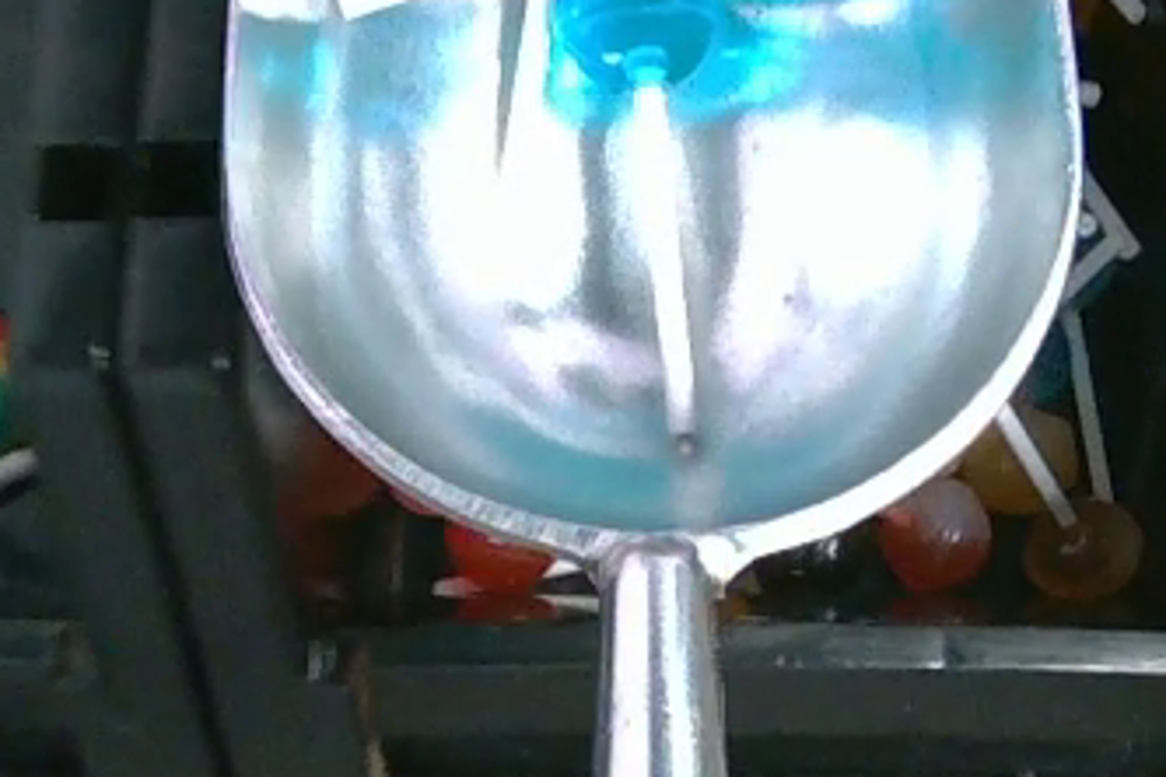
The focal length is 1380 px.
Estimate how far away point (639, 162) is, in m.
0.101
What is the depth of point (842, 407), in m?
0.089
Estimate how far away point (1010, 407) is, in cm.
18.3
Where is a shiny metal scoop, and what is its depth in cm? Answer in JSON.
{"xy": [449, 295], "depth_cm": 9.6}
